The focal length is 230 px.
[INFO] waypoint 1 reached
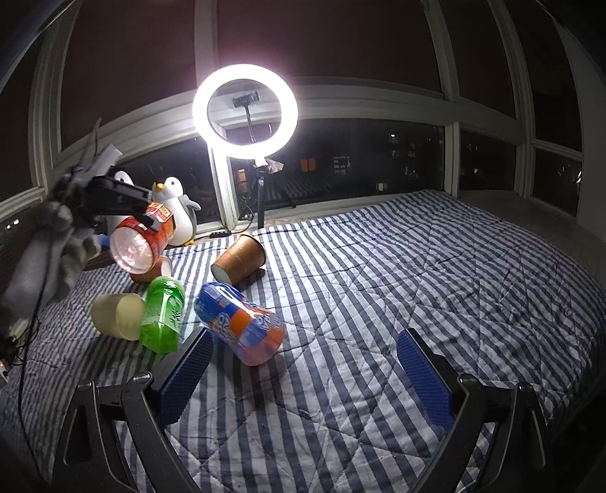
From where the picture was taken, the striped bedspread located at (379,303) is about 32.0 cm away.
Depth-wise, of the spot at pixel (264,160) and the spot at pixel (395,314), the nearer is the spot at pixel (395,314).
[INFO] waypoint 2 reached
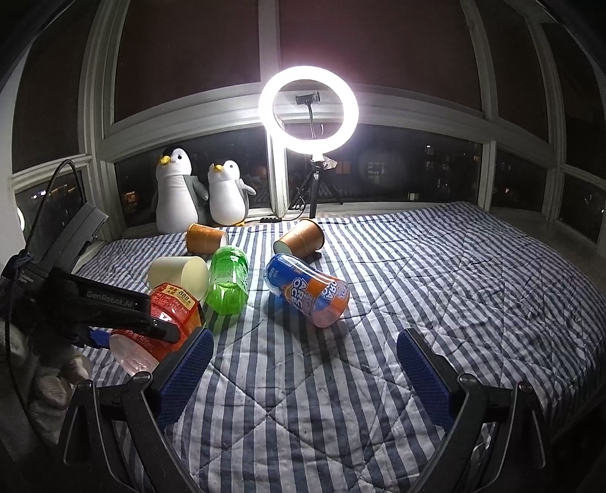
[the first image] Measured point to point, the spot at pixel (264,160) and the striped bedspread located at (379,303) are 46.3 cm apart.
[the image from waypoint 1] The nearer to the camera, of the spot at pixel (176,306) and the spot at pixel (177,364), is the spot at pixel (177,364).
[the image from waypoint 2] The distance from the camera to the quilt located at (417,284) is 36.9 cm.
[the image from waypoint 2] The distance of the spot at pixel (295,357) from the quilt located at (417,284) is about 24.3 cm.
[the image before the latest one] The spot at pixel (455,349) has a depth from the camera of 22.6 cm.
